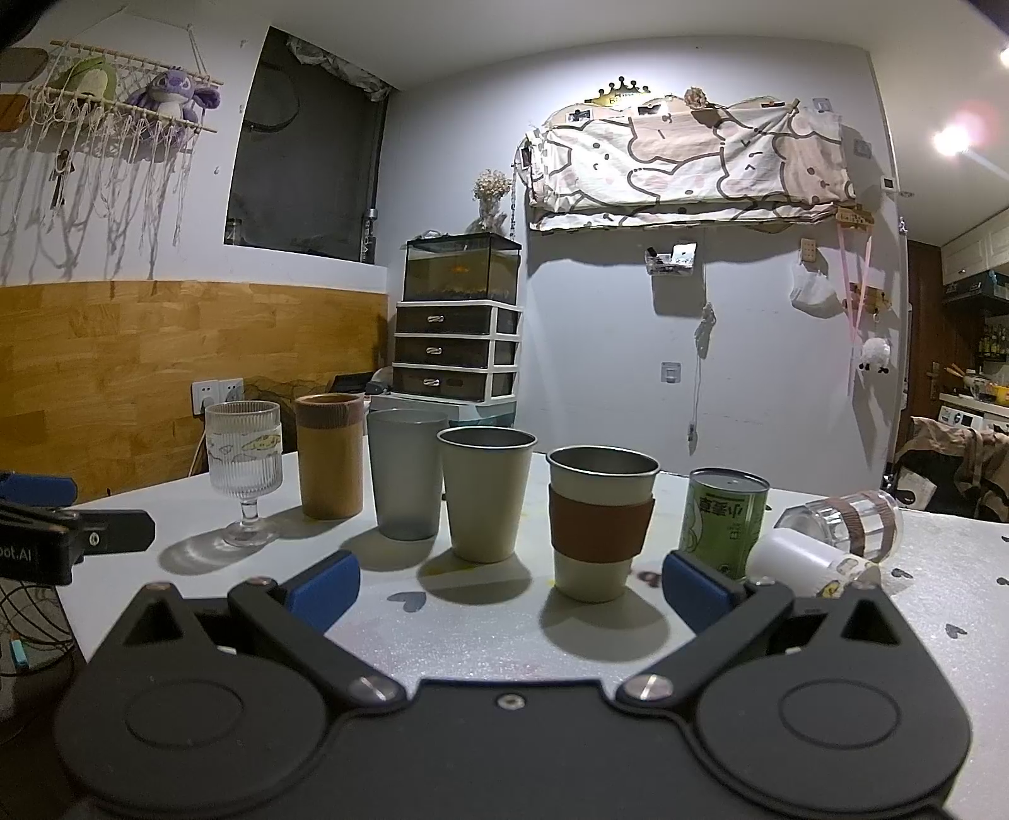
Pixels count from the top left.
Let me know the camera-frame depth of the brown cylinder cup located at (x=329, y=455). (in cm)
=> 44.1 cm
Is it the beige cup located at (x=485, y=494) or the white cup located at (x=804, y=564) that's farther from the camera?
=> The beige cup
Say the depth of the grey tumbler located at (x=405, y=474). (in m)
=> 0.407 m
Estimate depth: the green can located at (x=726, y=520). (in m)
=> 0.350 m
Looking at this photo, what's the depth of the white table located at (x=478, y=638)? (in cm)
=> 28.4 cm
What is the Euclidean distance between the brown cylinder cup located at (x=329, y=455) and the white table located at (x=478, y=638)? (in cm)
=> 25.2 cm
